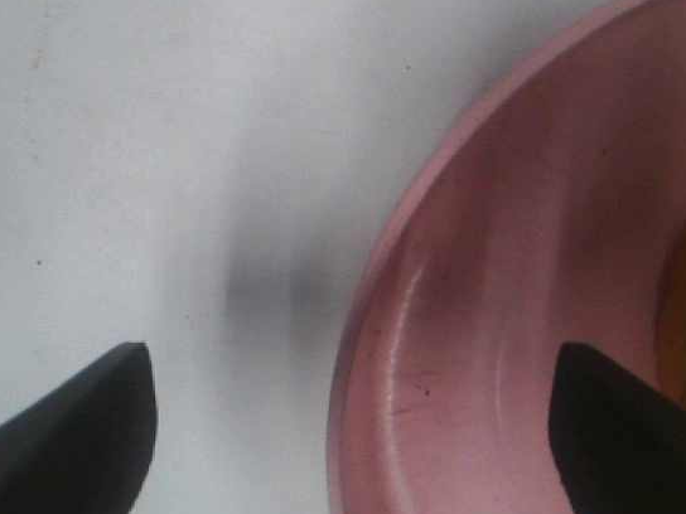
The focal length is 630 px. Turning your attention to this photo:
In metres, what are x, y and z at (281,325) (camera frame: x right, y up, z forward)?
(-0.016, -0.018, 0.164)

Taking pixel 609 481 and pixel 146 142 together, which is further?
pixel 146 142

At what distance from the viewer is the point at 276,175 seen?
157 millimetres

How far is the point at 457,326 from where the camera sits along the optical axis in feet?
0.520

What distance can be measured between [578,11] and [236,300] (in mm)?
112

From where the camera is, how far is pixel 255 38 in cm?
15.1

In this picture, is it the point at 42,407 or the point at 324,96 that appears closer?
the point at 42,407

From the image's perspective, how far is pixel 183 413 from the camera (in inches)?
6.56

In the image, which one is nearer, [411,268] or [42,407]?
[42,407]

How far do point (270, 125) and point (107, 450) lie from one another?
0.084m

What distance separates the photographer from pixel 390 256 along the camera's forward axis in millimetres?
153

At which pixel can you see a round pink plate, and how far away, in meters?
[515, 326], 0.159 meters

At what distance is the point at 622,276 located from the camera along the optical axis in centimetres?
15.6

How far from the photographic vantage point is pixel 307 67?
0.153 m

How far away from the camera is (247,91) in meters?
0.153

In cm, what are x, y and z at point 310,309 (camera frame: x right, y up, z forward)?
(-0.8, -1.3, 16.3)

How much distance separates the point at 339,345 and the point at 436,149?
56 millimetres

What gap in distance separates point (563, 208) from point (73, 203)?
0.119 m
